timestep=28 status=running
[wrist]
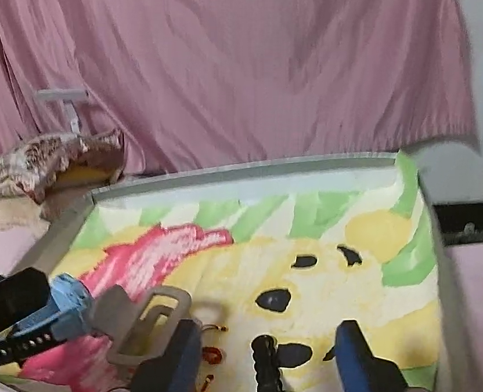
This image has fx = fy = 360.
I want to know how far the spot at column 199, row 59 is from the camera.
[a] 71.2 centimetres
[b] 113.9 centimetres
b

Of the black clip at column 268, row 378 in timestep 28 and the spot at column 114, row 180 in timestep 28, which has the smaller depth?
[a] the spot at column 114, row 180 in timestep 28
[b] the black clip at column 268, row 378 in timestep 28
b

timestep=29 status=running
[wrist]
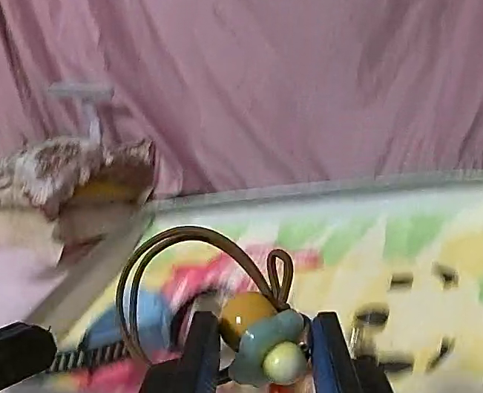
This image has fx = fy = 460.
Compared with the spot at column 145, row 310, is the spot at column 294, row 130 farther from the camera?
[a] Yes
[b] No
a

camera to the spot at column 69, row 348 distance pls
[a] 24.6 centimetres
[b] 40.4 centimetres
a

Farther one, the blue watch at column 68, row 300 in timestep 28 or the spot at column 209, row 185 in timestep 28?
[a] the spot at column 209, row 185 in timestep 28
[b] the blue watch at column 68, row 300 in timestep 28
a

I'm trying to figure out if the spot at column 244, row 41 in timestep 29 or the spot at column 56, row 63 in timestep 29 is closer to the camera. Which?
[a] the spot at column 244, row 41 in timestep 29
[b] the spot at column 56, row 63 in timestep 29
a

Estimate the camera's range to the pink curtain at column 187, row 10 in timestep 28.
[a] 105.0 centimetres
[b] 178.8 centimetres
a

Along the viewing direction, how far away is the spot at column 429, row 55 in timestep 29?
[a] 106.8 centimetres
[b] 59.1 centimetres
a

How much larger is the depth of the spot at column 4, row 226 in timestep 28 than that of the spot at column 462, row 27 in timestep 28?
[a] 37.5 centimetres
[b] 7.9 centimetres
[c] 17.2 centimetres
c

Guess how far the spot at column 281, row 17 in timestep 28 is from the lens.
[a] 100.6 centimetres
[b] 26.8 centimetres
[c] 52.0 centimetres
a

